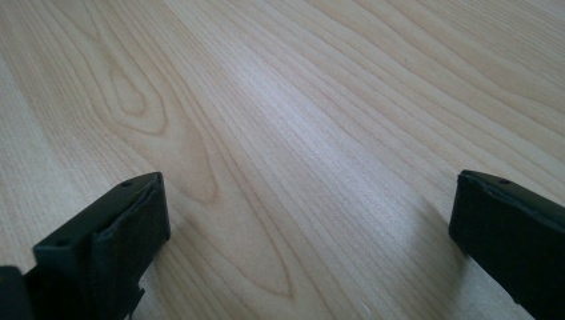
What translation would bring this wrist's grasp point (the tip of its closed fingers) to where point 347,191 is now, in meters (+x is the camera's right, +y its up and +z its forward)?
(0.014, -0.003, -0.010)

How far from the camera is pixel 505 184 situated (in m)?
0.07

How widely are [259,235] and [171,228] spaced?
0.03 metres

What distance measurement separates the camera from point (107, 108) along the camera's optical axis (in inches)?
4.65

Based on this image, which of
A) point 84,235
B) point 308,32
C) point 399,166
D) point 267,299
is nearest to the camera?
point 84,235

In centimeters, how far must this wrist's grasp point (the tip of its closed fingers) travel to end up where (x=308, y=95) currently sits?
3.7

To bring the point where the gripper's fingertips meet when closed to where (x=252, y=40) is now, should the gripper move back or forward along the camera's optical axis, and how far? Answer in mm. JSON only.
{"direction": "forward", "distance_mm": 23}

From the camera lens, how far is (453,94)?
0.12 m

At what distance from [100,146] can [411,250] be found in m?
0.12

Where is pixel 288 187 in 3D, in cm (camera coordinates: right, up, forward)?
(0.3, -0.9, 10.2)

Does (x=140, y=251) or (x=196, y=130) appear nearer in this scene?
(x=140, y=251)

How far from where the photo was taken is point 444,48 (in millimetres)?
134

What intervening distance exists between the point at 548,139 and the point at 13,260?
0.19 meters

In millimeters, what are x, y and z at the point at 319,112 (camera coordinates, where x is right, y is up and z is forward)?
(15, 19, 117)

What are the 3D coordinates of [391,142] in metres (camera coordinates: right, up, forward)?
(0.042, 0.007, 0.111)

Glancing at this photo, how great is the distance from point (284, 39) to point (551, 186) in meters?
0.12

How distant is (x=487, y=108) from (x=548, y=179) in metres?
0.03

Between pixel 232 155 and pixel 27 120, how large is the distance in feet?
0.28

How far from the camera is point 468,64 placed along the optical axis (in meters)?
0.13

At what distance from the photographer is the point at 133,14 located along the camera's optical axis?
0.474 ft

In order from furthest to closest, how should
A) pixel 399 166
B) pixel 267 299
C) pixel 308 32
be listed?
pixel 308 32 → pixel 399 166 → pixel 267 299

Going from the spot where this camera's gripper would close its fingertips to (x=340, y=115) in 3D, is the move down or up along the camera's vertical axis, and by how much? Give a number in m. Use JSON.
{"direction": "up", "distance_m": 0.027}

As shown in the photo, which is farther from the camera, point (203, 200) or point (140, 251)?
point (203, 200)

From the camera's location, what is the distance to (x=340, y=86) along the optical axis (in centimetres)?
12.3

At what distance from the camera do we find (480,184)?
74mm

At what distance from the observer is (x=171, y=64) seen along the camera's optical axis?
0.13 m

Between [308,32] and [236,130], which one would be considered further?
[308,32]
